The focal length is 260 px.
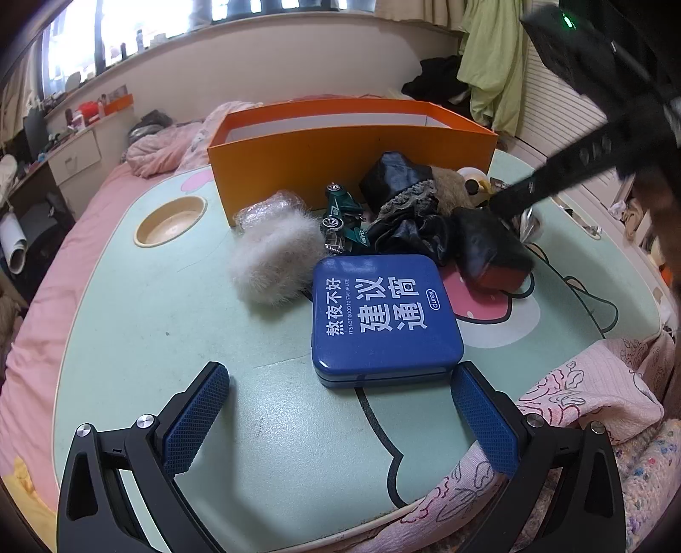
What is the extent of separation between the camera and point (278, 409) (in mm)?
111

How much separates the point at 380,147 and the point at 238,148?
101 millimetres

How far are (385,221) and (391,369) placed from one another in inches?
3.51

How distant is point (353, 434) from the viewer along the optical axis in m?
0.10

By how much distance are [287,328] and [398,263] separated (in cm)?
6.8

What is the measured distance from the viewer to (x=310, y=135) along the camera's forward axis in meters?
0.16

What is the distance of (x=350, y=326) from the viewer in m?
0.11

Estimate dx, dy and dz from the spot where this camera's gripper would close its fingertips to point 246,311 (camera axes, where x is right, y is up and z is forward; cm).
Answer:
(-5.7, 2.2, 1.4)

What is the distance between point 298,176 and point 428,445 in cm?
18.8

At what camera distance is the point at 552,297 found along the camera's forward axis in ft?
0.50

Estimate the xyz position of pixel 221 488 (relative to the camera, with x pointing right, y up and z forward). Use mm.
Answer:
(-54, -87, 82)

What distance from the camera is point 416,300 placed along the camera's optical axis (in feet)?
0.39

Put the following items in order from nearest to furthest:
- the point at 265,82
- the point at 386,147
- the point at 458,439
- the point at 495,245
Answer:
the point at 458,439 → the point at 495,245 → the point at 386,147 → the point at 265,82

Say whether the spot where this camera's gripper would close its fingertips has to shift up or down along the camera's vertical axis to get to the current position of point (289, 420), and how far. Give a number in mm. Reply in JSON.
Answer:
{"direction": "down", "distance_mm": 25}

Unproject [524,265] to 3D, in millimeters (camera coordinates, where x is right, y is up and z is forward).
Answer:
(108, 14, 130)

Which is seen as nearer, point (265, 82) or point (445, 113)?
point (445, 113)

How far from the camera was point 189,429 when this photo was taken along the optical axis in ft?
0.24

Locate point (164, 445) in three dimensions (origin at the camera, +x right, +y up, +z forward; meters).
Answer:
(-0.056, -0.048, 0.057)

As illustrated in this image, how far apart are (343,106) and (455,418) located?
0.31 m

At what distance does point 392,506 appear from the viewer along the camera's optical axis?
0.268 feet

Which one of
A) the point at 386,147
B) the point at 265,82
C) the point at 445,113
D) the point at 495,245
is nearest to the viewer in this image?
the point at 495,245

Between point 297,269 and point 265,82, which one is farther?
point 265,82

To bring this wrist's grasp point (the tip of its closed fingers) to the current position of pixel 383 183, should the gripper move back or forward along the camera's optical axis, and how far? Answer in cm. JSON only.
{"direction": "forward", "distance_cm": 3.2}

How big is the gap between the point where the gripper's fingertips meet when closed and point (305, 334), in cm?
2.4

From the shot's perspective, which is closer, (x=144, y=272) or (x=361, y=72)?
(x=144, y=272)

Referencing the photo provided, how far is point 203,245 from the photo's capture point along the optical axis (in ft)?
0.59

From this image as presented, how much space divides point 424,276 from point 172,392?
0.473 feet
